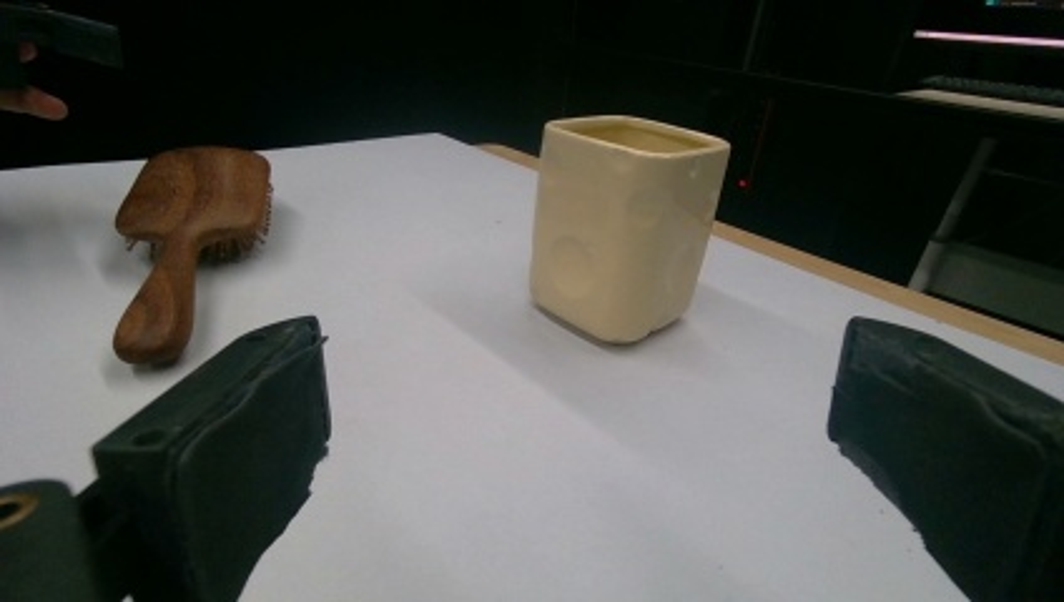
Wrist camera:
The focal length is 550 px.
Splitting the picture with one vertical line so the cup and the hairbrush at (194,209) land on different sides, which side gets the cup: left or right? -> right
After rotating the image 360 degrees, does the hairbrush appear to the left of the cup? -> yes
